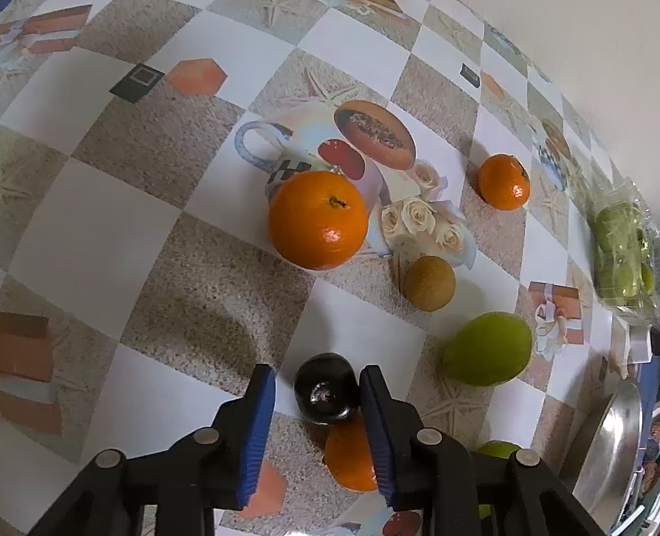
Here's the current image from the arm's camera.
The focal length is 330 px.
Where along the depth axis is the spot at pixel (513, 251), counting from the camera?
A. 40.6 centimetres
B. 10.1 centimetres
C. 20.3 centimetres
C.
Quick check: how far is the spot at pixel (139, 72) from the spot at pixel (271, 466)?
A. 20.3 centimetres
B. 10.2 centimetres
A.
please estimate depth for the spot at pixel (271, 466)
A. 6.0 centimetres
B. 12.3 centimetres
B.
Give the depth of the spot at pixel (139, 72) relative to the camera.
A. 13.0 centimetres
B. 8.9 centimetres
A.
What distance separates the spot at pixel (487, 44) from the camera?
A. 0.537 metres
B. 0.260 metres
B.
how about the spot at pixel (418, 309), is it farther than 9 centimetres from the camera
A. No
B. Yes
B.
